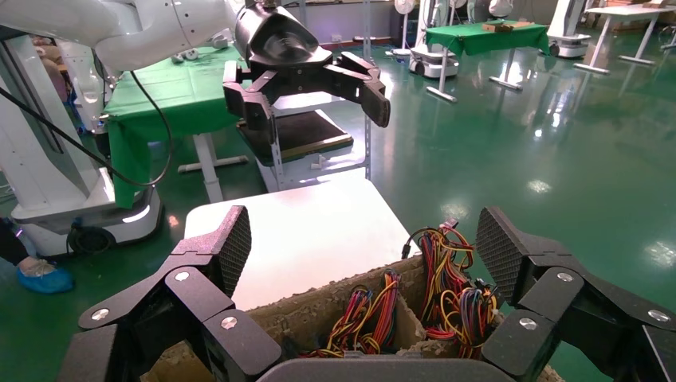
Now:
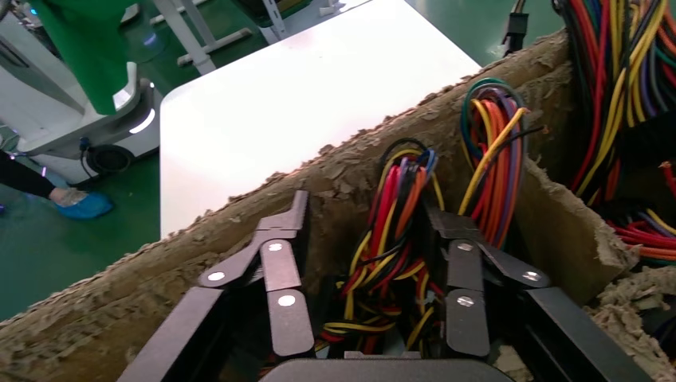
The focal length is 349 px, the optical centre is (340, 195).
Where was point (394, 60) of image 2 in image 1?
[360, 224]
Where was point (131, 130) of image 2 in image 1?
[123, 219]
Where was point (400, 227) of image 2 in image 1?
[353, 315]
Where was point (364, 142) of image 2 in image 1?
[345, 282]
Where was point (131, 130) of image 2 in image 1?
[124, 219]
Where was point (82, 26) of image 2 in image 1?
[133, 141]
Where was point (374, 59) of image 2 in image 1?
[347, 220]
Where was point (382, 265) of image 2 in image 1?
[345, 328]
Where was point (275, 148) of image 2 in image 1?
[271, 267]
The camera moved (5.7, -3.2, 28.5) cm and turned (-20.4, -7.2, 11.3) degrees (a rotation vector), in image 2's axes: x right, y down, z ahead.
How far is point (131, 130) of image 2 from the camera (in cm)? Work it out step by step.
Same point in image 1: (123, 219)
Lens distortion: small
Without the rotation = (123, 219) rotated by (20.4, 7.2, -11.3) degrees = (173, 132)
Shift in x = 173 - 131 = 42 px
Pixels from centre = 173 - 340 = -167 px
Depth = (focal length * move right - pixels from centre * move ahead) / shift = (349 * 5.7 - (-167) * 28.5) / 42 = (1989.3 - (-4759.5)) / 42 = 6748.8 / 42 = 160.7 cm
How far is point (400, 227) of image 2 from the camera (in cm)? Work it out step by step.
Same point in image 1: (353, 315)
Lens distortion: small
Without the rotation = (353, 315) rotated by (20.4, 7.2, -11.3) degrees = (406, 179)
Shift in y = 179 - 227 = -48 px
Pixels from centre = 179 - 195 = -16 px
Depth = (focal length * move down - pixels from centre * move ahead) / shift = (349 * (-3.2) - (-16) * 28.5) / (-48) = (-1116.8 - (-456)) / (-48) = -660.8 / (-48) = 13.8 cm
